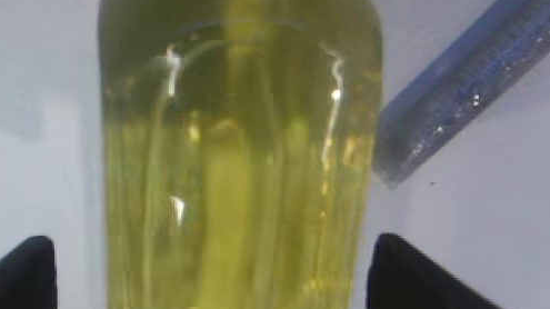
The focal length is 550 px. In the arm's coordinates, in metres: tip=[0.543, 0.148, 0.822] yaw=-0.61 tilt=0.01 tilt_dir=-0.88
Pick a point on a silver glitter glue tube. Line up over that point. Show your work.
Silver glitter glue tube: pixel (515, 35)
Where the gripper would land: (209, 163)
Offset right in the image: about 0.085 m
Offset up in the image: about 0.042 m
Image right, in the arm's axes = (cos(yaw), sin(yaw)) = (cos(-0.61), sin(-0.61)) = (0.820, -0.573)
Image up, in the arm's axes = (-sin(yaw), cos(yaw)) = (0.573, 0.820)
Move = offset right * image right + offset up * image up = 0.085 * (0.820, -0.573) + 0.042 * (0.573, 0.820) = (0.094, -0.014) m
Target = tip + move = (0.543, 0.148) + (0.094, -0.014) = (0.637, 0.134) m
Distance to move = sqrt(0.094^2 + (-0.014)^2) = 0.095 m
Lined up already (within 0.02 m)? 0.095 >= 0.02, so no
